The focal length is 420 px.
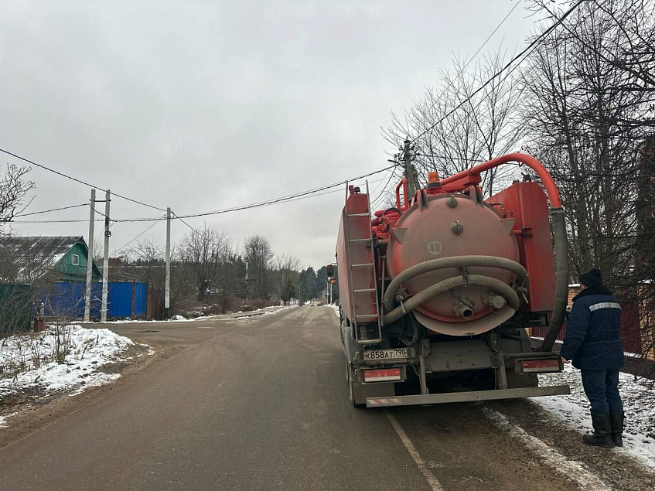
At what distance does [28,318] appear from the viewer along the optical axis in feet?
39.5

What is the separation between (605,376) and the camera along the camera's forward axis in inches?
173

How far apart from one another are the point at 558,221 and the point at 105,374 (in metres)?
8.98

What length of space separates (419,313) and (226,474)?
103 inches

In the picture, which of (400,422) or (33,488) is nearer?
(33,488)

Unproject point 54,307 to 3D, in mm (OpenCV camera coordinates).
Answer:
(-7674, 1739, 11906)

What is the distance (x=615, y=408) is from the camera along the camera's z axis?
170 inches

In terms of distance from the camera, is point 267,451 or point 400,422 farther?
point 400,422

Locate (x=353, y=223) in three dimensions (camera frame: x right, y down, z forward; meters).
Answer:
(0.32, -0.27, 5.14)

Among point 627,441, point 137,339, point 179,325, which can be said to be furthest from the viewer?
point 179,325

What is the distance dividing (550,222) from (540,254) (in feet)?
2.10

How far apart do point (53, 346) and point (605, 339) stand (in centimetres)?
1178

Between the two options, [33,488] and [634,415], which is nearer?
[33,488]

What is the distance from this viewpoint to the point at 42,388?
750 cm

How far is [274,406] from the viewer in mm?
6359

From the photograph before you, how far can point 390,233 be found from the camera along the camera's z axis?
521 cm

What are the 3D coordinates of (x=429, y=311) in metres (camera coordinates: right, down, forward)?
(1.19, 0.77, 4.93)

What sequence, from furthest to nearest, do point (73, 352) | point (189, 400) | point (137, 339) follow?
point (137, 339) → point (73, 352) → point (189, 400)

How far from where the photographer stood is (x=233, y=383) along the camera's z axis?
805cm

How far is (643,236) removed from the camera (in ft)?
16.0

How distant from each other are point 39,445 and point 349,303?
3.91 metres

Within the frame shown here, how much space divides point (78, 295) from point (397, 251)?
16.6 metres

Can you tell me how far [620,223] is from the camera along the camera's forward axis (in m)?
5.69
